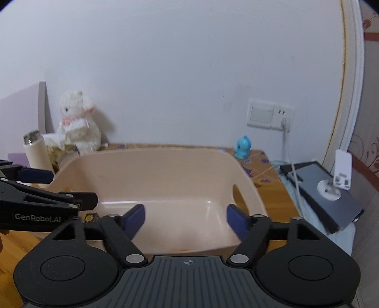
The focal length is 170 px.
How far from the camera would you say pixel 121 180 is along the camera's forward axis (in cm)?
33.0

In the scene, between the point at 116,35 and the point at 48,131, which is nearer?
the point at 116,35

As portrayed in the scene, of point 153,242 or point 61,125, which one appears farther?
point 61,125

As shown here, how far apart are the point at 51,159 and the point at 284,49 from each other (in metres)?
0.778

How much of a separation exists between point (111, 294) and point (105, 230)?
1.70 inches

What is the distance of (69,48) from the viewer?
0.421 metres

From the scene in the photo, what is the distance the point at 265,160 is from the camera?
53.2 centimetres

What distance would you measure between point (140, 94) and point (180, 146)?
22.1cm

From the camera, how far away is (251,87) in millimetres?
489

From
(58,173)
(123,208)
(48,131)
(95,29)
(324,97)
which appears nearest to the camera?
(58,173)

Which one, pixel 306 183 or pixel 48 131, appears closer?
pixel 306 183

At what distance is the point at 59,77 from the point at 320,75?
95.4 centimetres

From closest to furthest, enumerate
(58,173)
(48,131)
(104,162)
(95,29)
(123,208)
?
(58,173), (104,162), (123,208), (95,29), (48,131)

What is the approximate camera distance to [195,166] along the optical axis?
1.070ft

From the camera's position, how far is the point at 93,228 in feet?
0.254

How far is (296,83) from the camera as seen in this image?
0.462 metres

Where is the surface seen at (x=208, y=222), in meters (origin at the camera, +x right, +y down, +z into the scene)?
(0.039, 0.104, 0.315)

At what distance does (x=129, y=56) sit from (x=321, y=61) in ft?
2.130

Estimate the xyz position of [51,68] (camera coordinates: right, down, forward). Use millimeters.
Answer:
(-526, -378, 454)

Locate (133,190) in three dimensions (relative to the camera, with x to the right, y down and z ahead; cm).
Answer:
(-10.9, 5.0, 34.4)

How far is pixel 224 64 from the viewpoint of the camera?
460mm

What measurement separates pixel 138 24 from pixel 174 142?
0.423m

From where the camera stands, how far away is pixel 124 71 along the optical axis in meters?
0.481
